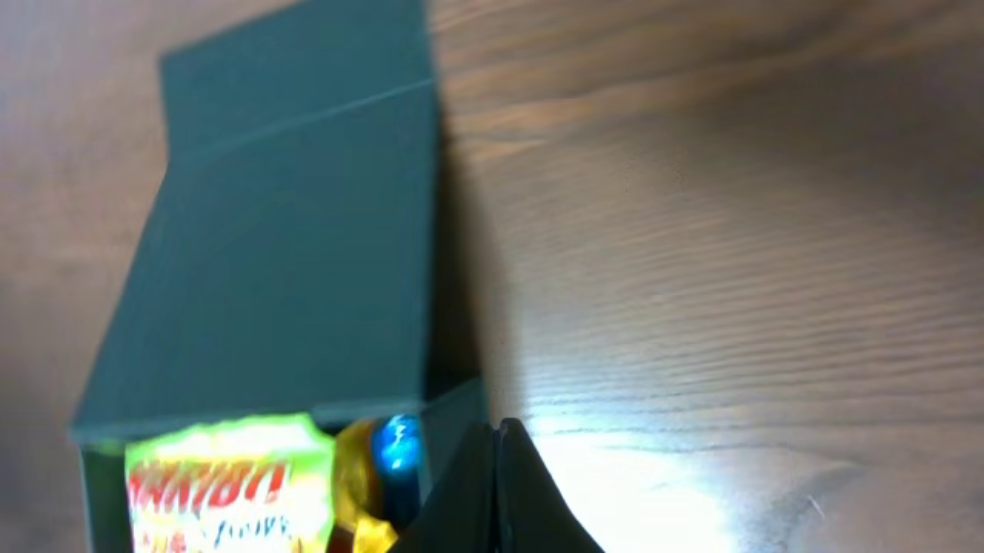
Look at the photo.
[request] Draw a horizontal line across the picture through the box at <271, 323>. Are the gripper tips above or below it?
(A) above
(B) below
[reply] B
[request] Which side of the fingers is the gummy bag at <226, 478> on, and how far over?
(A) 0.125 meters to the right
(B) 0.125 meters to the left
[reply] B
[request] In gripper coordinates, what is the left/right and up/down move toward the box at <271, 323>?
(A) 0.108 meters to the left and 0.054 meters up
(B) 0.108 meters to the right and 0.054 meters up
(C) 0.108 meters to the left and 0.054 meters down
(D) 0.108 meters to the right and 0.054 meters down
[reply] C
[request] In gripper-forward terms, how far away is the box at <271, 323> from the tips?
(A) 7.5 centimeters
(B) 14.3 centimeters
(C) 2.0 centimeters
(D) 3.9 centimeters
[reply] B
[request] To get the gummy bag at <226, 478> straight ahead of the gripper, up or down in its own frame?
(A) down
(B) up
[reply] A
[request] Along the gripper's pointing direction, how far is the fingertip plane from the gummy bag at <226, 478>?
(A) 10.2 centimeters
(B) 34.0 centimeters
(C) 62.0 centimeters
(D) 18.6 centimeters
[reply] A
